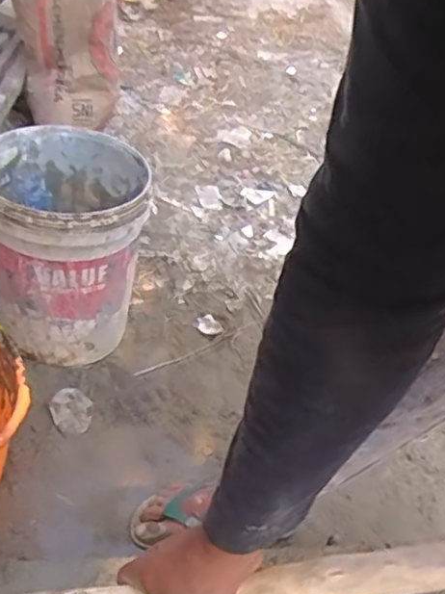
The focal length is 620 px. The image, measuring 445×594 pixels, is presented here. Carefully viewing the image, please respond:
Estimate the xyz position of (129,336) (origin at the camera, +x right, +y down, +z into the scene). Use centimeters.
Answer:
(-19.5, 8.3, 127.7)

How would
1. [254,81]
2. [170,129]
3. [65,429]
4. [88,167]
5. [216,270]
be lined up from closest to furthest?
[65,429], [88,167], [216,270], [170,129], [254,81]

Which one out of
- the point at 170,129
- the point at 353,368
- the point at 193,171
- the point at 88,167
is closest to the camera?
the point at 353,368

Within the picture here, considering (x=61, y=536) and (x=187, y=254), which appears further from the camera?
(x=187, y=254)

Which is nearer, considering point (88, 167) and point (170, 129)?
point (88, 167)

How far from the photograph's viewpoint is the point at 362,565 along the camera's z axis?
0.469 metres

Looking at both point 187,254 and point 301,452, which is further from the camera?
point 187,254

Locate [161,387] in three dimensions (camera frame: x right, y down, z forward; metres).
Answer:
(-0.122, 0.180, 1.204)

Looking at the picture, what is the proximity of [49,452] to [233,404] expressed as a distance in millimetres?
359

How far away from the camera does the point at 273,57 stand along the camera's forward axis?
107.73 inches

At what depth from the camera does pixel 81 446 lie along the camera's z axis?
1060 mm

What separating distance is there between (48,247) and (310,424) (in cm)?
70.7

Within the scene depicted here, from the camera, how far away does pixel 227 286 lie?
4.823ft

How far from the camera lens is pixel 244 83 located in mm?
2447

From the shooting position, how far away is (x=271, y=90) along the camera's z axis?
2444 mm

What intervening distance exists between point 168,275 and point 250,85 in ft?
4.115

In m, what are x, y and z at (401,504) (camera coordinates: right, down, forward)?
(0.320, 0.374, 1.100)

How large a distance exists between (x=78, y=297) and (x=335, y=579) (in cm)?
74.3

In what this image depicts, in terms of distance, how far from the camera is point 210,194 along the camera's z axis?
179.7cm

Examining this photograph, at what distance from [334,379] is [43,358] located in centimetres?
89.7

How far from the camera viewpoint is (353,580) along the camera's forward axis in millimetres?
461

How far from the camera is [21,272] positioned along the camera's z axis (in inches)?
41.80

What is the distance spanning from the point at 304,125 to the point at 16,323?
1.437m
